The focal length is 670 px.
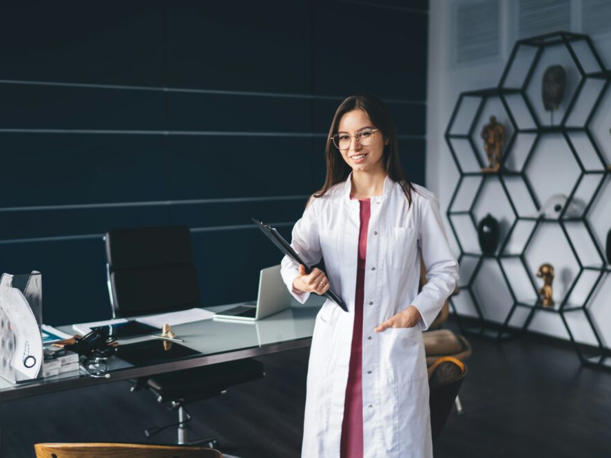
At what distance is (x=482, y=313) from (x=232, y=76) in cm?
281

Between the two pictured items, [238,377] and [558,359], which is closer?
[238,377]

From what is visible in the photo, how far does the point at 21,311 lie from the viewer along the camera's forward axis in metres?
1.90

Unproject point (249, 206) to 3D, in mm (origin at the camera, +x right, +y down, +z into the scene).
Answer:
(-429, -175, 5134)

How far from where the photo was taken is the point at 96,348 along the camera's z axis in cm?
218

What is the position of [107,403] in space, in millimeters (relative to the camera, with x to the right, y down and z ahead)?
(-1124, 992, 3779)

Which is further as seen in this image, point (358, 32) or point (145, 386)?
point (358, 32)

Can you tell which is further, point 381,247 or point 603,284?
point 603,284

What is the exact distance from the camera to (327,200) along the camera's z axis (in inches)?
75.6

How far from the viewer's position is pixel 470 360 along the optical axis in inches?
182

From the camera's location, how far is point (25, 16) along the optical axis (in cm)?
415

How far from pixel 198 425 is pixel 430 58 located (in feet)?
13.1

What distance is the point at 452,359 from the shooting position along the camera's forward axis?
2.20 metres

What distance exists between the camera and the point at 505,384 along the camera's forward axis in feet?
13.4

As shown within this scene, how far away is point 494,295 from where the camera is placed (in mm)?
5505

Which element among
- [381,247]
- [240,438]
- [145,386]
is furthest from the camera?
[240,438]

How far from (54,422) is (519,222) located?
3.67 m

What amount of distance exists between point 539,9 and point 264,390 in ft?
11.3

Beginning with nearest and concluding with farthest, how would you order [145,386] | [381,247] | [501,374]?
[381,247], [145,386], [501,374]

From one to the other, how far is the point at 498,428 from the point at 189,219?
259cm

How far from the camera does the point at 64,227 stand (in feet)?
14.4

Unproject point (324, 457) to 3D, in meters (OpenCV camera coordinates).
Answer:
(0.05, 0.62, 1.80)

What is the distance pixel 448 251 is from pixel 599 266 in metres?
3.18
